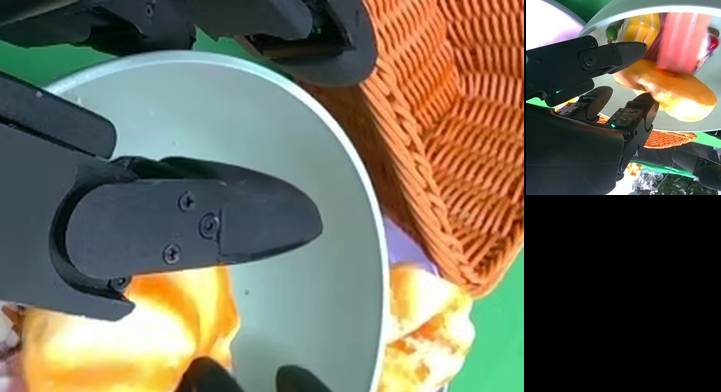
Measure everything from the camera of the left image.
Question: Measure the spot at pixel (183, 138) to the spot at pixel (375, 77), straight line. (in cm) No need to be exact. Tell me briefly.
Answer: About 9 cm, straight-line.

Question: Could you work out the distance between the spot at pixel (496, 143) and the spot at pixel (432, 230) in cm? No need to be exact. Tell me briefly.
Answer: I'd say 13 cm.

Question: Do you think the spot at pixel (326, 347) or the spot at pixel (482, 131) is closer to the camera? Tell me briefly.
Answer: The spot at pixel (326, 347) is closer.

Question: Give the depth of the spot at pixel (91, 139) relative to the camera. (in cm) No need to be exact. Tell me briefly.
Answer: Around 11 cm.

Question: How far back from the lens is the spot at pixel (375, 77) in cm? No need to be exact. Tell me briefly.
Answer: The camera is 27 cm from the spot at pixel (375, 77).

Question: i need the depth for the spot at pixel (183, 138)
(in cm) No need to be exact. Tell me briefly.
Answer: Somewhere near 23 cm.

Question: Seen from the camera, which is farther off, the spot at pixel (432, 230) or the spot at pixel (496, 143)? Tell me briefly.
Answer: The spot at pixel (496, 143) lies farther out.

